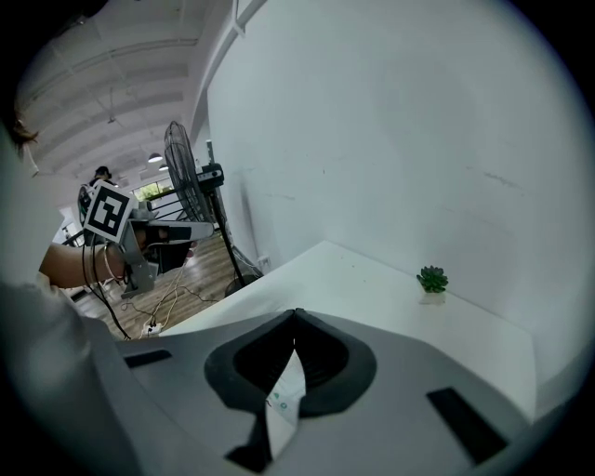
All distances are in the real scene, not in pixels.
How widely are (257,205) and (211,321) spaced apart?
2.410 ft

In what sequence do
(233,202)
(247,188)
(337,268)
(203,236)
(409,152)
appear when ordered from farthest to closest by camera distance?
(233,202) > (247,188) > (337,268) > (409,152) > (203,236)

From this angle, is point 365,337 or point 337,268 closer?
point 365,337

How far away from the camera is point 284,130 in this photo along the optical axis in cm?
47.7

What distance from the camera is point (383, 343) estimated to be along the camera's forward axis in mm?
193

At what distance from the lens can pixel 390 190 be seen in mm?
305

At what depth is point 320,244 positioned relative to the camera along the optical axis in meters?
0.512

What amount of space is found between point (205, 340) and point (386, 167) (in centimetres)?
55.0

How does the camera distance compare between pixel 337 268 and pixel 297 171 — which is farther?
pixel 297 171

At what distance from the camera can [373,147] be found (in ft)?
0.953

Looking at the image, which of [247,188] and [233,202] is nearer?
[247,188]

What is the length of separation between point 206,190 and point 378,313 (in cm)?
100.7

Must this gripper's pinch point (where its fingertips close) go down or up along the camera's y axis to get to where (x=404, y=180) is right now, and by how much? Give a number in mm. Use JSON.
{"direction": "up", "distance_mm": 195}

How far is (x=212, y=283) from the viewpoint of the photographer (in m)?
1.385

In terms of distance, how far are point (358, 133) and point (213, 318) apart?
1.900 ft

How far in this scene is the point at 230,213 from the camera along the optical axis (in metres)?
1.431

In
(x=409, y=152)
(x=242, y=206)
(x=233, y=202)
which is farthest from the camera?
(x=233, y=202)

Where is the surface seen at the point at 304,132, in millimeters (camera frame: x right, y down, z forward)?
(23, -379, 418)

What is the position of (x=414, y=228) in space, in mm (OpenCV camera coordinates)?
(288, -32, 289)

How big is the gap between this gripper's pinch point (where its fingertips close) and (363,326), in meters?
0.220

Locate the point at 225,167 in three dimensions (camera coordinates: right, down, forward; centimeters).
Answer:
(-66.0, -66.8, 111.5)

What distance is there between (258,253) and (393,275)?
100.4 centimetres

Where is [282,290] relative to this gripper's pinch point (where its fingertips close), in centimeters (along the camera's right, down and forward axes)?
(-3.3, 7.2, 23.5)

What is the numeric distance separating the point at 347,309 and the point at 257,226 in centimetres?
83.3

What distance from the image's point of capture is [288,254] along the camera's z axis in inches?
30.99

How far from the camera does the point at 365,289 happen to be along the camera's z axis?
318mm

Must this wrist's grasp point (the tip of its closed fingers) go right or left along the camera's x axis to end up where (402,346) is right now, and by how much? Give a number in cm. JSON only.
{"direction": "right", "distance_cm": 18.9}
